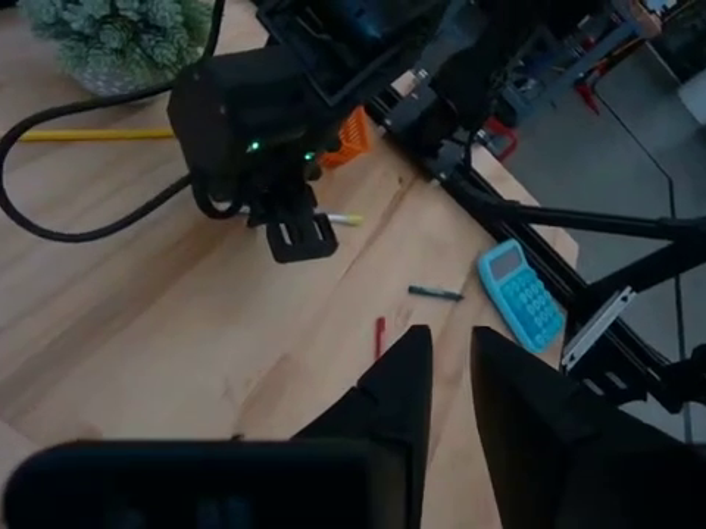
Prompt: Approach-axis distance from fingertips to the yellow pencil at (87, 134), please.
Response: 32.8 centimetres.

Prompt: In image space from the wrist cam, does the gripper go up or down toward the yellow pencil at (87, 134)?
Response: Up.

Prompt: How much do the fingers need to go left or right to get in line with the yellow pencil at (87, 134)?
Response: Left by 29.4 centimetres.

